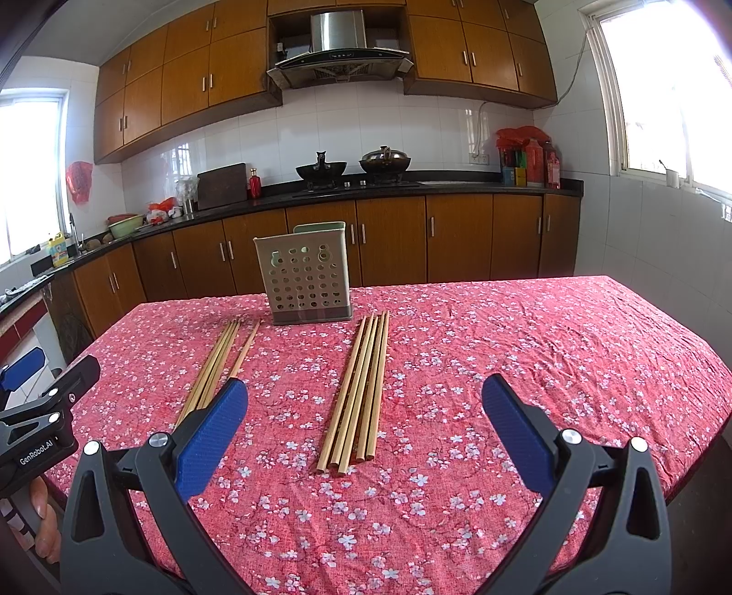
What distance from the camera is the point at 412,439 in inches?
8.89

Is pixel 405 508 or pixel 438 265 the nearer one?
pixel 405 508

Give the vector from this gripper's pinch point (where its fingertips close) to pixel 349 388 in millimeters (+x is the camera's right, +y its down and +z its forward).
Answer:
(-18, 61, 164)

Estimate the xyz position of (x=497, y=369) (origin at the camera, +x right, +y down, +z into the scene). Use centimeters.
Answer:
(15.5, 8.4, 29.7)

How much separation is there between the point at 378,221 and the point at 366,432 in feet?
4.427

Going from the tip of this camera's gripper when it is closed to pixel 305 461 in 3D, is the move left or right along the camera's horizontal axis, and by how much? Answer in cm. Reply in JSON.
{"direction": "left", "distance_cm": 5.2}

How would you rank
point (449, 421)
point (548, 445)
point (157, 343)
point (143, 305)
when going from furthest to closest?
point (143, 305) → point (157, 343) → point (449, 421) → point (548, 445)

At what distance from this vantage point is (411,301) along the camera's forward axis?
1.584 ft

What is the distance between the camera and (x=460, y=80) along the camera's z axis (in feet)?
4.316

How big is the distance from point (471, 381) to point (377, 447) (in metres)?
0.130

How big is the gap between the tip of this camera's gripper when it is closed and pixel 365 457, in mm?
127

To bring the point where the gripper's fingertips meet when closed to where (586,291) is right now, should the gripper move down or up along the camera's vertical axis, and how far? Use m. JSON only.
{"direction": "up", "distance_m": 0.050}

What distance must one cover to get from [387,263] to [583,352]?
1317 millimetres

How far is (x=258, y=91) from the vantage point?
1.285 metres

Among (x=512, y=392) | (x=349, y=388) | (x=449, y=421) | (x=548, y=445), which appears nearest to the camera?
(x=548, y=445)

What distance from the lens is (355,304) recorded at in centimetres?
48.7

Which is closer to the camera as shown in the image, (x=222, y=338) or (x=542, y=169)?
(x=222, y=338)

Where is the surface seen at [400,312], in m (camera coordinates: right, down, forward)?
(0.055, 0.024, 0.450)

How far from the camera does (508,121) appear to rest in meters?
1.730

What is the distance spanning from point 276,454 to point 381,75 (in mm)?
2136

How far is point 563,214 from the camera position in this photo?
1.477 meters

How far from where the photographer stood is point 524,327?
378 mm

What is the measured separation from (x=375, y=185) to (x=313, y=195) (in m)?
0.368

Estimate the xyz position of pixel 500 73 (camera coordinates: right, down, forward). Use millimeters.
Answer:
(905, -1495, 1278)

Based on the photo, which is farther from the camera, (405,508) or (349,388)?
(349,388)

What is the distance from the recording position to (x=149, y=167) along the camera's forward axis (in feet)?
5.553

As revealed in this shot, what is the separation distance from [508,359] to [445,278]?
1.373 meters
